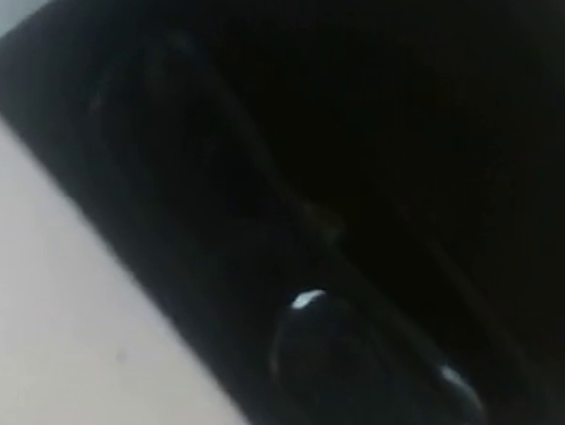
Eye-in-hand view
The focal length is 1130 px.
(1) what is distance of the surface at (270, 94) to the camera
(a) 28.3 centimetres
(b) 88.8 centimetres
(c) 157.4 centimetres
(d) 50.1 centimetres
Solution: a
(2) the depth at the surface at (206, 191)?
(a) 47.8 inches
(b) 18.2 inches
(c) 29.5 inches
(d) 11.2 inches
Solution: d
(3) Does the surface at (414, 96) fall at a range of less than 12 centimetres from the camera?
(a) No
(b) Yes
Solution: a
